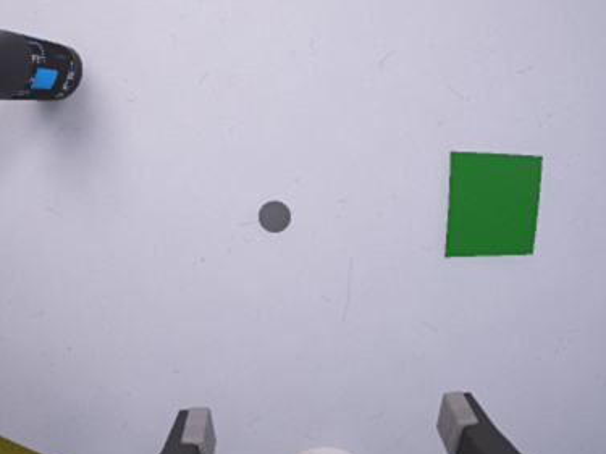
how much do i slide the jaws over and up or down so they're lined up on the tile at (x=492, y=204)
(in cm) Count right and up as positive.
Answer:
[+16.0, +2.6]
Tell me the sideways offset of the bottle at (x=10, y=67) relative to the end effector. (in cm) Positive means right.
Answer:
-17.8
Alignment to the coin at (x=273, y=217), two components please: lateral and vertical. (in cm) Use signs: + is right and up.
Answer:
[-2.0, +1.1]
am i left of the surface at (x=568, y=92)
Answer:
Yes
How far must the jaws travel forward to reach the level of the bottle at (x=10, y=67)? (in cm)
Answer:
12.6
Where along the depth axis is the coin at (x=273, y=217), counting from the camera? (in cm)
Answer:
33.2
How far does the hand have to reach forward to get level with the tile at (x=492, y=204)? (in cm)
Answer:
21.0
